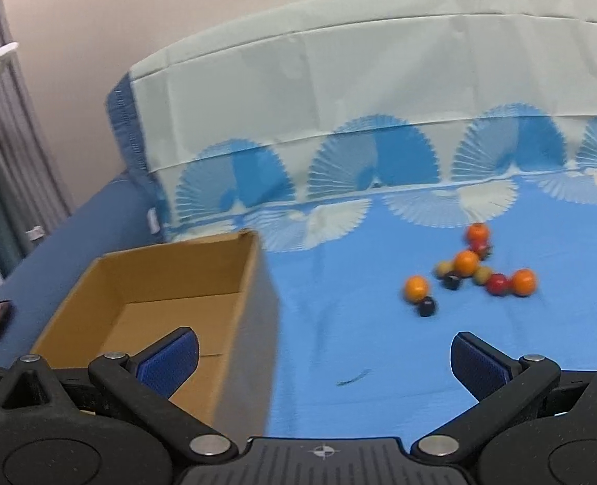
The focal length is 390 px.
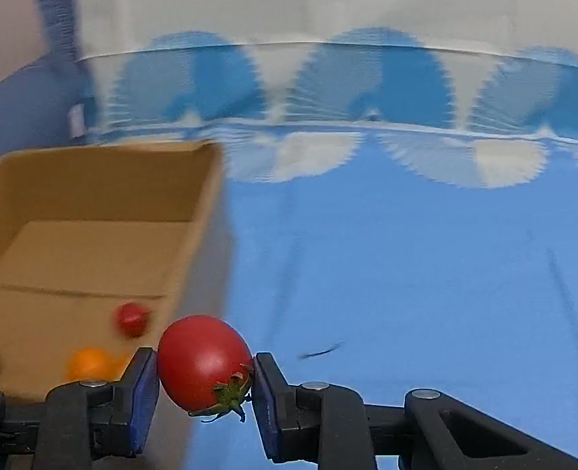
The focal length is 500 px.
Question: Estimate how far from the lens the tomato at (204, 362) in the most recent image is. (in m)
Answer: 0.123

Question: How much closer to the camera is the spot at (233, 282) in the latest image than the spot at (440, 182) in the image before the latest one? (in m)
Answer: 0.213

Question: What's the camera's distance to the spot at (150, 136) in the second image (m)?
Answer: 0.802

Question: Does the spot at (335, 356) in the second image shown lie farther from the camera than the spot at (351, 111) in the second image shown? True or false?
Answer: False.

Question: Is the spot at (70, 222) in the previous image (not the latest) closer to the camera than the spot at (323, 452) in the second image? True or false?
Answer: False.

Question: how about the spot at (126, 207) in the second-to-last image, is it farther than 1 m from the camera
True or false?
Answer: False.

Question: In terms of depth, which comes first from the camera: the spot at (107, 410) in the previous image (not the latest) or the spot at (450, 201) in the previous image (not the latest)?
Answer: spot at (107, 410) in the previous image (not the latest)

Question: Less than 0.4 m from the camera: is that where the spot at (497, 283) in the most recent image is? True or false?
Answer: False.

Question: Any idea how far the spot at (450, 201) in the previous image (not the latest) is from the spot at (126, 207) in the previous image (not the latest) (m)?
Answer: 0.647

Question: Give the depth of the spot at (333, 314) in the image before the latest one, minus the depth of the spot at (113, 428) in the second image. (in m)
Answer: 0.444

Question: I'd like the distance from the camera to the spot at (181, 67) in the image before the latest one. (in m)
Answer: 0.736

